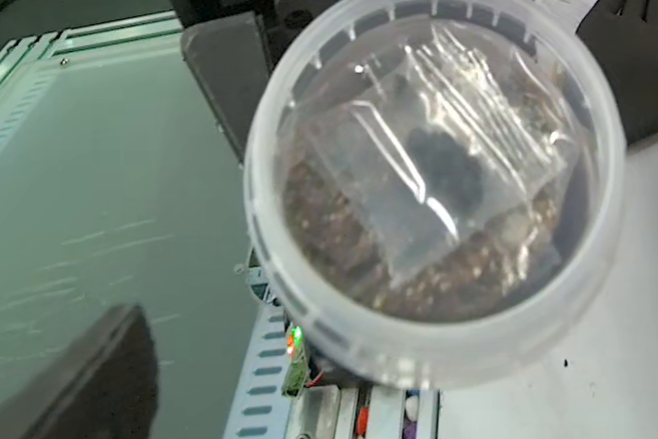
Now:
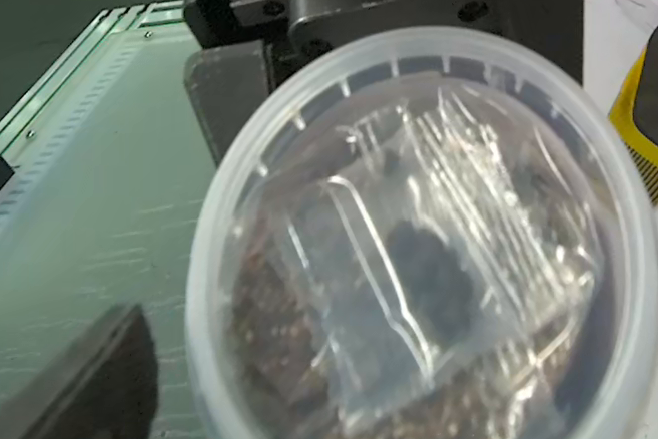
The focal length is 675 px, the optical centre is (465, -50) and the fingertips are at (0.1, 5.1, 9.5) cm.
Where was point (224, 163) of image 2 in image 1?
[263, 100]
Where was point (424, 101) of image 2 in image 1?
[420, 37]
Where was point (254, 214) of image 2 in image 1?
[293, 135]
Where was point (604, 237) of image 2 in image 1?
[578, 127]
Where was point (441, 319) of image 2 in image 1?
[459, 194]
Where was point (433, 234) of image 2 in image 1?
[444, 133]
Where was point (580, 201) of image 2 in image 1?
[557, 100]
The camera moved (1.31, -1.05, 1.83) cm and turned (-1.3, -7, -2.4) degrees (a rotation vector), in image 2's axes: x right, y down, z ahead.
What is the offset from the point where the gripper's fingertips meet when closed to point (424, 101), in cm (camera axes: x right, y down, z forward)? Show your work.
Match in image 1: (420, 37)
Lens distortion: small
Without the rotation = (420, 37) rotated by (1.3, 7, 2.4) degrees = (499, 21)
Disparity in y = 21 − 101 = -80 px
Pixels from centre = 21 − (-50) = 71 px
Depth = (focal length × move down − pixels from centre × move ahead) / disparity = (675 × (-1.05) − 71 × 1.83) / (-80) = (-708.75 − 129.93) / (-80) = -838.68 / (-80) = 10.5 cm
Right of the camera ≈ -0.6 cm
Down from the camera ≈ 2.2 cm
From the fingertips = (right, down, depth) − fingertips = (-0.6, 2.2, 10.5) − (0.1, 5.1, 9.5) = (-0.7, -2.9, 1.0) cm
Between the fingers? no
